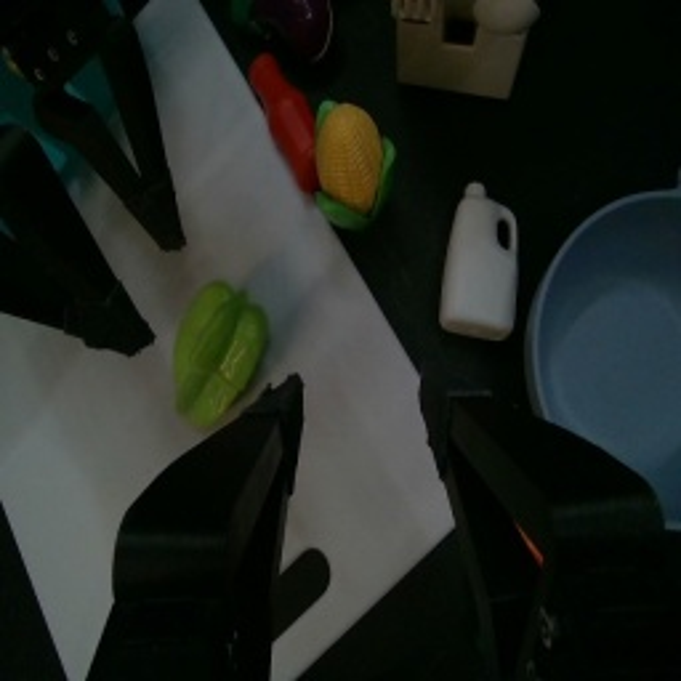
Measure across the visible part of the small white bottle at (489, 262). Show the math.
Real size ≈ 4.0 cm
Opposite edges: (445, 259), (517, 264)
Apparent size = sqrt((517 - 445)^2 + (264 - 259)^2) = 72 px
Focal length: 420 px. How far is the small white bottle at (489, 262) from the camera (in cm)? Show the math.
Distance = focal length * real size / apparent size = 420 * 4.0 / 72 = 23.3 cm
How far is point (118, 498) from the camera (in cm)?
27.0
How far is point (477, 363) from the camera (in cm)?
24.4
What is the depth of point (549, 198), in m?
0.248
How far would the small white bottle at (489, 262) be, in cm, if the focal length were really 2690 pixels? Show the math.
Distance = focal length * real size / apparent size = 2690 * 4.0 / 72 = 149.4 cm
